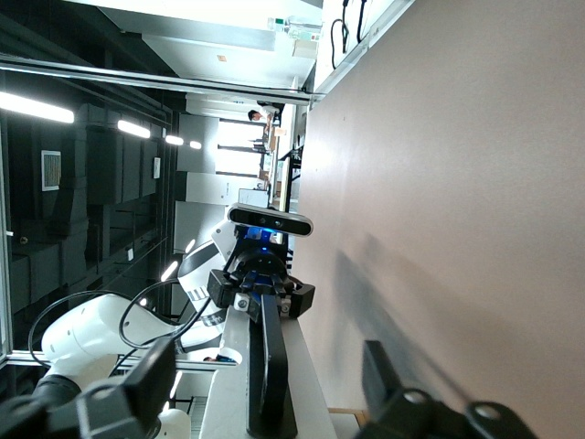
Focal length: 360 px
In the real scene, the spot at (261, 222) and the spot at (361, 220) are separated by 0.212 m, point to point.
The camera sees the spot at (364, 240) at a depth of 0.542 m.
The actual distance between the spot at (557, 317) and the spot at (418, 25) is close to 0.356 m.
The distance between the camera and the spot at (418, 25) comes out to 0.408 m.
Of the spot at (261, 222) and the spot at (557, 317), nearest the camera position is the spot at (557, 317).
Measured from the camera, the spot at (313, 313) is 0.900 m away.
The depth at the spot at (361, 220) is 0.567 m.
